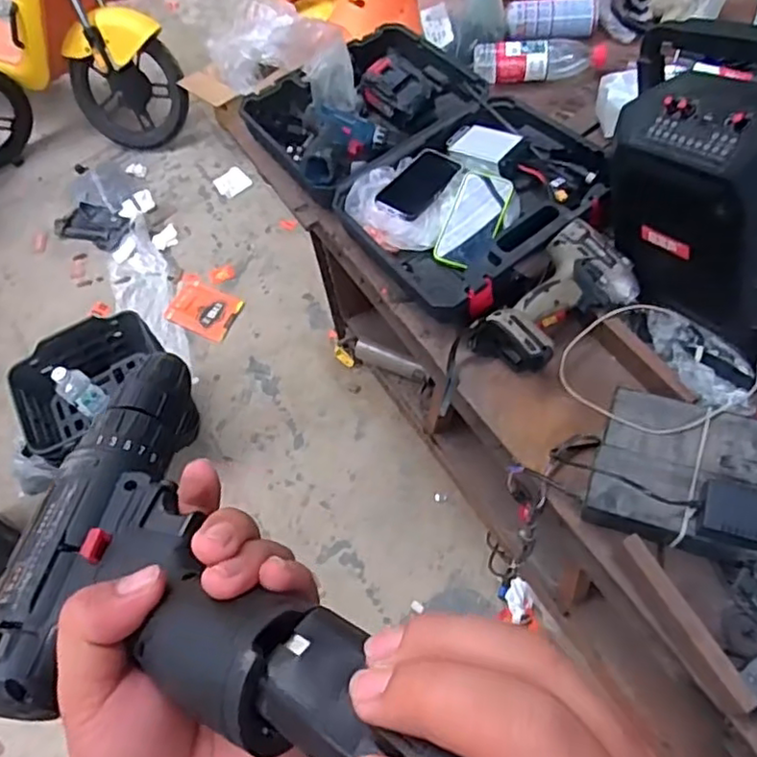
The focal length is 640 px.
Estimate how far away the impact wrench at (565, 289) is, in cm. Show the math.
Opposite edges: (613, 243), (503, 361)
Real size across the view ≈ 20.6 cm
Apparent size = √((613 − 503)² + (361 − 243)²) = 161 px
Depth = focal length × real size ÷ apparent size = 640 × 20.6 ÷ 161 = 81.9 cm
